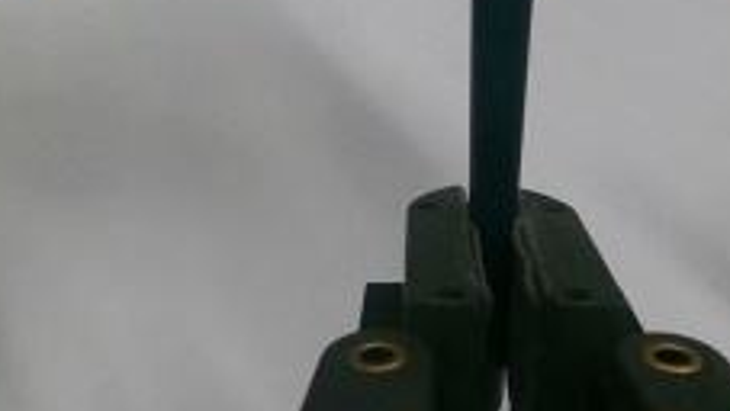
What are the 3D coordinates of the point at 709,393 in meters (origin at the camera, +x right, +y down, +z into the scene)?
(0.032, 0.017, 0.061)

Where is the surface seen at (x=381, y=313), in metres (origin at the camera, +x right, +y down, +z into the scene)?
(0.002, 0.014, 0.089)

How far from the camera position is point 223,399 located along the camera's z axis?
15.5 centimetres

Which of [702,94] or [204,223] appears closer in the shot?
[204,223]

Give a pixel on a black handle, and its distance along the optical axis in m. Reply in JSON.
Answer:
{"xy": [506, 27], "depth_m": 0.079}

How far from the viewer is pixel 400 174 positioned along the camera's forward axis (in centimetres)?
21.8

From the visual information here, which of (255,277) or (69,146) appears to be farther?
(69,146)

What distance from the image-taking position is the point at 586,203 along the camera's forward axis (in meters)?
0.215

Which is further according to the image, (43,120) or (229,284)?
(43,120)

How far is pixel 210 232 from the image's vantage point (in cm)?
19.2

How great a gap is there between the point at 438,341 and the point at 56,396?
109mm

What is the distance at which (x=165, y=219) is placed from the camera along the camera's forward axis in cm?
19.4

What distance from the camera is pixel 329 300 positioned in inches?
7.03

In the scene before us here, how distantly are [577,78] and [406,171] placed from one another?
98 millimetres

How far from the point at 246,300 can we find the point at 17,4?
16.2 centimetres

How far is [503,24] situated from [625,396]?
42 mm

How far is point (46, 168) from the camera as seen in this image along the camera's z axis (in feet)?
0.670

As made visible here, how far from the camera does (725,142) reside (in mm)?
249
